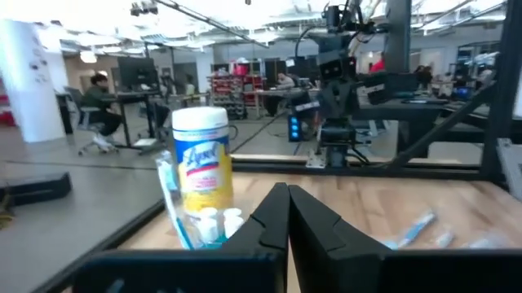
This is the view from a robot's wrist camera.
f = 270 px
Looking at this picture, how long is the white cap at [198, 118]?
A. 10.1 cm
B. 16.1 cm
-> A. 10.1 cm
